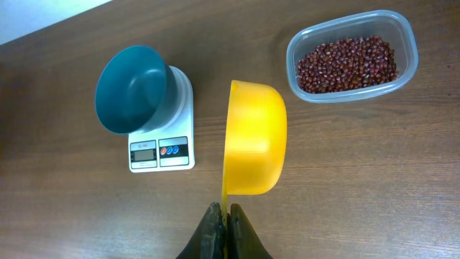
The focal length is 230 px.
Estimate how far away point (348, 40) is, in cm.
35.5
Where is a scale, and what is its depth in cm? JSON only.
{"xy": [160, 147], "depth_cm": 47.0}
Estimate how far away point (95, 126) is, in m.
0.577
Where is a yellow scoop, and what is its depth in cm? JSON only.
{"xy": [256, 117], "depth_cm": 10.1}
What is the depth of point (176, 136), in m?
0.459
